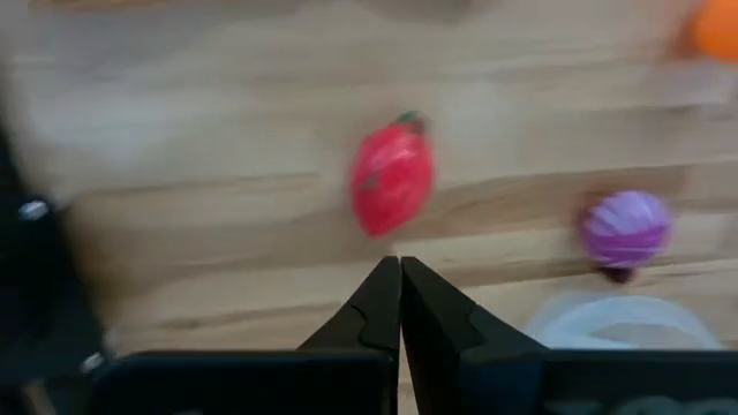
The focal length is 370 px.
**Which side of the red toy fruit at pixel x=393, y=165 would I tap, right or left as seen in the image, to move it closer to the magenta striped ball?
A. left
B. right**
A. left

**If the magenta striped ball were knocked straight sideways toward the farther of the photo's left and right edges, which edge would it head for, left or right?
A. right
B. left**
B. left

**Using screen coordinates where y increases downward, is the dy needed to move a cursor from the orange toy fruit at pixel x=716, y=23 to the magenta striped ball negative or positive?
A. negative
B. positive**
B. positive

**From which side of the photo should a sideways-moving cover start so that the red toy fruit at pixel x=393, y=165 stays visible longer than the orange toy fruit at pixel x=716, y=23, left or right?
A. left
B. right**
B. right

